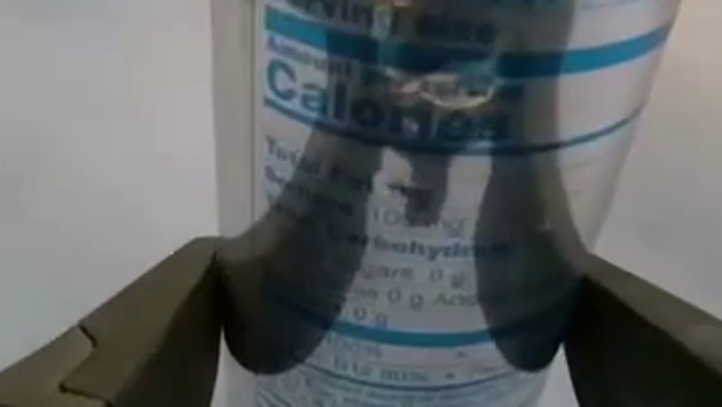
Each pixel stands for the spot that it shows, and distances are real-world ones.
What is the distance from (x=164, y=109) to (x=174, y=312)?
0.641 feet

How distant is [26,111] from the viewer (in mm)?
249

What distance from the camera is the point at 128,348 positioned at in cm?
7.0

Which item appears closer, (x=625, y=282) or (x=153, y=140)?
(x=625, y=282)

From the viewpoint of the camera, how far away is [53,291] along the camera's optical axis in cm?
18.3

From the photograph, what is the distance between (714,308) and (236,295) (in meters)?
0.163

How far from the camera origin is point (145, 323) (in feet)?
0.248

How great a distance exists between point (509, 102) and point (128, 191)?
0.175 meters

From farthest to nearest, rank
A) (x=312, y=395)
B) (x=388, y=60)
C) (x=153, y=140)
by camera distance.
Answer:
(x=153, y=140), (x=312, y=395), (x=388, y=60)

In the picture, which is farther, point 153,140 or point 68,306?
point 153,140

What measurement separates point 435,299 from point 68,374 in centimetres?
4.1

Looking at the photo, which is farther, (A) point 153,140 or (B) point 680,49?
(B) point 680,49

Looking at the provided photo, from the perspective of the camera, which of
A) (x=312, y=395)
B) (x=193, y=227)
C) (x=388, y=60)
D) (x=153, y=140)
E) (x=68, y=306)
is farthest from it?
(x=153, y=140)

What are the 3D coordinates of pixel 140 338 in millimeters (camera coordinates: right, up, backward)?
(-23, -14, -72)

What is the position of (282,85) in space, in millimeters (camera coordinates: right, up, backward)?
(-9, 13, -73)

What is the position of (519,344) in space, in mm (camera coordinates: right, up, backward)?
(20, -18, -91)

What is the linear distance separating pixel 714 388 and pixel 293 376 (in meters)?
0.050

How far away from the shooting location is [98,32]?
304 mm

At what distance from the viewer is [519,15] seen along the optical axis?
0.211 feet

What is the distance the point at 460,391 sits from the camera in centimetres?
9.1

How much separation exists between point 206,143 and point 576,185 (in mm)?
185

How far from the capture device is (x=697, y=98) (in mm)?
306

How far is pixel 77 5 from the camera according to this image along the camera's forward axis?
326 millimetres
